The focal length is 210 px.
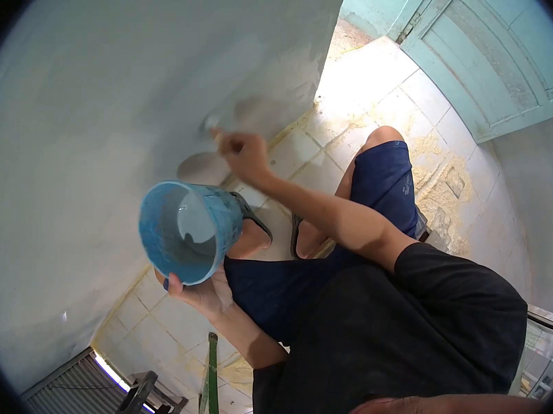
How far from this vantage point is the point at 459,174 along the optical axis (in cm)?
83.9

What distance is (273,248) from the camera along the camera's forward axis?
2.907 ft

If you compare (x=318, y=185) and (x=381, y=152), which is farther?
(x=318, y=185)

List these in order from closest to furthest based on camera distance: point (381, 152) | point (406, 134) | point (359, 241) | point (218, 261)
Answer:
1. point (218, 261)
2. point (359, 241)
3. point (381, 152)
4. point (406, 134)

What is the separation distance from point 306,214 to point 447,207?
957 millimetres

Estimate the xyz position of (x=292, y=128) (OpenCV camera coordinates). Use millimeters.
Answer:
(67, -346, 892)

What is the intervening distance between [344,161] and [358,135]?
147 millimetres

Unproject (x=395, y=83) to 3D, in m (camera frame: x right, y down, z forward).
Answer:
(0.633, -0.670, 0.867)

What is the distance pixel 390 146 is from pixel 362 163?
0.090 metres

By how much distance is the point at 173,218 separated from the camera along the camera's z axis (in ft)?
1.196

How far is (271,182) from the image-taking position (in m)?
0.377

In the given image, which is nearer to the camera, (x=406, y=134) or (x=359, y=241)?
(x=359, y=241)

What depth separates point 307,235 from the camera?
0.716 metres

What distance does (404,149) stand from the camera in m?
0.473

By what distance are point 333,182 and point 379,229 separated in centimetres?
55.6

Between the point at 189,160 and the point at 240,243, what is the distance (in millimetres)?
321

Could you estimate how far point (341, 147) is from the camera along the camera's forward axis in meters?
0.877

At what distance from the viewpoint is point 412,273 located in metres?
0.246

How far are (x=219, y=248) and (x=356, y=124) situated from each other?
870 mm

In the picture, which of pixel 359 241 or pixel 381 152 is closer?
pixel 359 241

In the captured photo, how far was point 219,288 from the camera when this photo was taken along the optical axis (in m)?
0.344

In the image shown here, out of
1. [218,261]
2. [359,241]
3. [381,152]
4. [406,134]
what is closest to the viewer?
[218,261]

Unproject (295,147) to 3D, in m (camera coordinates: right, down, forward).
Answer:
(0.079, -0.258, 0.890)
